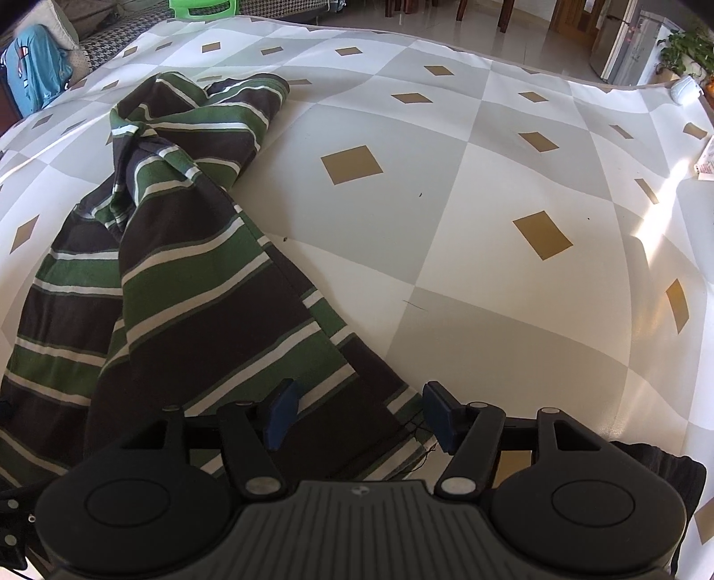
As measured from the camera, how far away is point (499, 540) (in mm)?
42

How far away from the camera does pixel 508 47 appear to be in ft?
4.868

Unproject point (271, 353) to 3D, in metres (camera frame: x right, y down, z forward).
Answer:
(-0.049, 0.024, 0.179)

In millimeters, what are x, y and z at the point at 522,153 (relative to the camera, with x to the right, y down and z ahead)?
(179, -172, 305)

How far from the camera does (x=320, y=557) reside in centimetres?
4.0

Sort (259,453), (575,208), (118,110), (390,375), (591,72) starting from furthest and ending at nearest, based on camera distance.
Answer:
(591,72) → (575,208) → (118,110) → (390,375) → (259,453)

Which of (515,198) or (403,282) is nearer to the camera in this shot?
(403,282)

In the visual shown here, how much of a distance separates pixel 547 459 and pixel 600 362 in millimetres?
170

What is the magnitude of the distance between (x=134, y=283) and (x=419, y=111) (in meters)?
0.335

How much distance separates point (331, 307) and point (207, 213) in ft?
0.341

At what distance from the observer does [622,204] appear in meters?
0.266

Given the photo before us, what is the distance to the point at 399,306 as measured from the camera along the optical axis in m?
0.201

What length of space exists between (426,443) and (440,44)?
76.3cm

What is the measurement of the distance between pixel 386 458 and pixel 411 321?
0.265 ft

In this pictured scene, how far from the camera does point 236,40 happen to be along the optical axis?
0.547 m

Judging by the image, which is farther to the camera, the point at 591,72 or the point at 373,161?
the point at 591,72

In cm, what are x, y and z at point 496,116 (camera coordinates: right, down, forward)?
(18.3, -25.9, 36.3)

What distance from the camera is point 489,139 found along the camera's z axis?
12.23 inches

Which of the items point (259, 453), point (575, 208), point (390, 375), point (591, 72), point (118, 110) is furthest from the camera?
point (591, 72)

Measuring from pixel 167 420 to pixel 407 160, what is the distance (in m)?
0.269

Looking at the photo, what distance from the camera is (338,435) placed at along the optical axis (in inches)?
6.30

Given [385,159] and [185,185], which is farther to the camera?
[385,159]

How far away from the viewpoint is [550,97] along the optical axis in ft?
1.405
